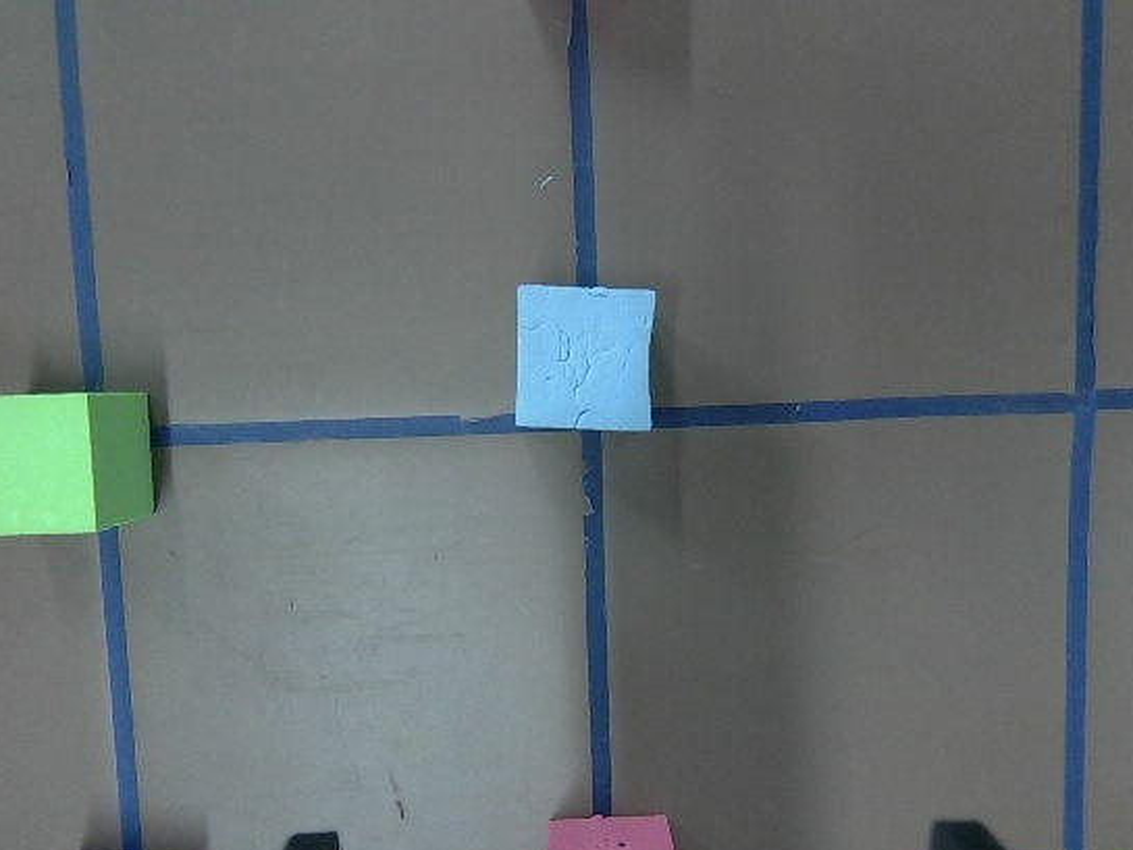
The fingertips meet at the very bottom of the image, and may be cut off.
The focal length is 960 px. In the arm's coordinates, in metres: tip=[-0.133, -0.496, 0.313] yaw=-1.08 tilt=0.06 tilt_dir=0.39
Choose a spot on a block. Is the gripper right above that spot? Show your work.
Block: at (583, 337)
Where the gripper would land: (581, 582)
Offset right in the picture: about 0.001 m
Offset up in the picture: about 0.113 m
Picture right, in the arm's axes = (cos(yaw), sin(yaw)) = (cos(-1.08), sin(-1.08)) = (0.471, -0.882)
Picture up, in the arm's axes = (-sin(yaw), cos(yaw)) = (0.882, 0.471)
Move = offset right * picture right + offset up * picture up = 0.001 * (0.471, -0.882) + 0.113 * (0.882, 0.471) = (0.100, 0.052) m
Goal = tip + move = (-0.133, -0.496) + (0.100, 0.052) = (-0.033, -0.444) m
Length of the move = sqrt(0.100^2 + 0.052^2) = 0.113 m
Lined up (within 0.02 m)? 0.113 >= 0.02, so no
